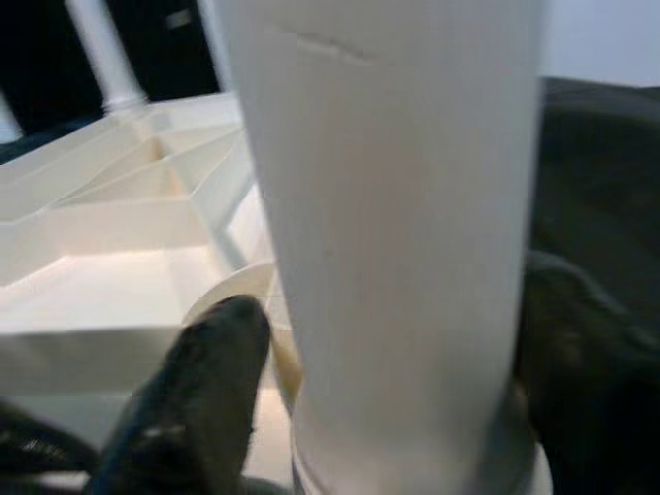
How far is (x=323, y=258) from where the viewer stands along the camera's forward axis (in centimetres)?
6.0

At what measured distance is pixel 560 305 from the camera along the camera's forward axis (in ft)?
0.213

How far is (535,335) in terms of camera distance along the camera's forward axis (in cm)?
6.4

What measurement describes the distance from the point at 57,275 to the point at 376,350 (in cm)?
25.8

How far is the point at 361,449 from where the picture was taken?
75 mm

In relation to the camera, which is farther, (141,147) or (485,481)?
(141,147)

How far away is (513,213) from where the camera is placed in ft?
0.185

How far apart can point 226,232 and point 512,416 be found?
0.256 meters

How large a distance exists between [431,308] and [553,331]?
0.019m

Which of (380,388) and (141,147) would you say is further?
(141,147)

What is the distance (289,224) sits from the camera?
0.061 meters

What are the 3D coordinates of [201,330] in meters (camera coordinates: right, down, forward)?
(-0.023, 0.016, 0.074)

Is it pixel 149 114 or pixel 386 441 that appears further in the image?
pixel 149 114

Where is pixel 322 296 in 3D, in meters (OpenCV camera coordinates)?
(-0.001, 0.008, 0.064)

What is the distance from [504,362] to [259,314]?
47mm

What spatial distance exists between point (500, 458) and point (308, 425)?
1.41 inches

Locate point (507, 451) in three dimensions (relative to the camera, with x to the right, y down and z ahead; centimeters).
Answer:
(3.1, 3.7, 7.2)

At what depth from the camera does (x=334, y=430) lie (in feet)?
0.254

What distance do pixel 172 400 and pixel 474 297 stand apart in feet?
0.154

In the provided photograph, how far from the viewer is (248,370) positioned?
0.075 meters

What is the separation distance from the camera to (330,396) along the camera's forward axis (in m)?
0.074
